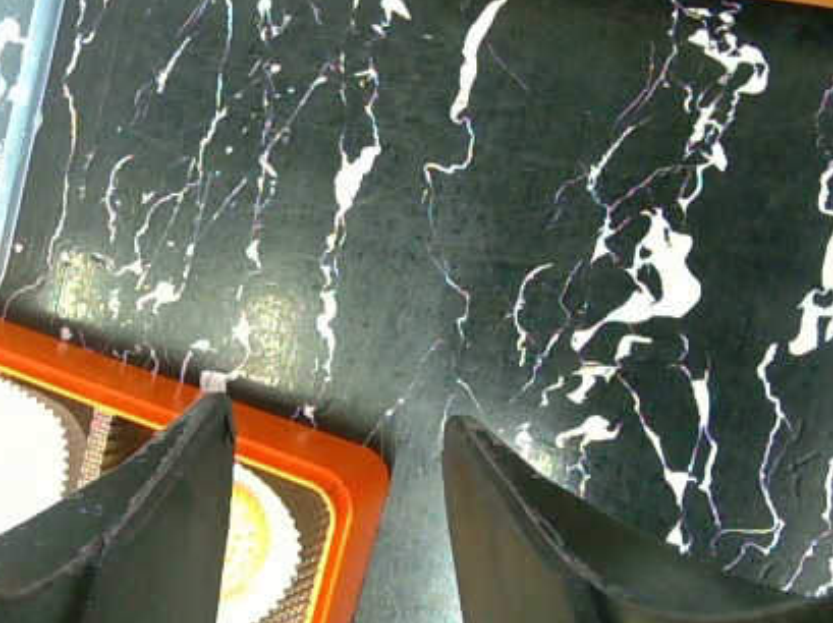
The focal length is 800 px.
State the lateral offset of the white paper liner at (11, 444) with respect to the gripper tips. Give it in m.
0.138 to the left
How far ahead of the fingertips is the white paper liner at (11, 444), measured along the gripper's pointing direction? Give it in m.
0.100
